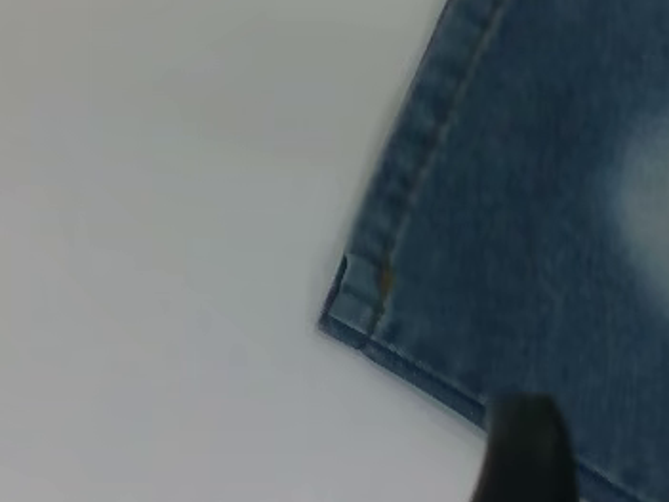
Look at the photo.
**Question:** What's the straight distance from the point at x=418, y=62 over to the point at x=162, y=172, in millimetres?
**Answer:** Close to 103mm.

**Question:** Range to the point at x=162, y=172, in millimetres?
**Answer:** I'd say 406mm.

**Question:** How much is the distance from the point at x=587, y=352 to the point at x=121, y=170, in millimetres?
**Answer:** Looks like 171mm.

**Question:** Work out how far the point at x=587, y=352 is from the camera's viewpoint. Use millimetres.
**Answer:** Close to 391mm.

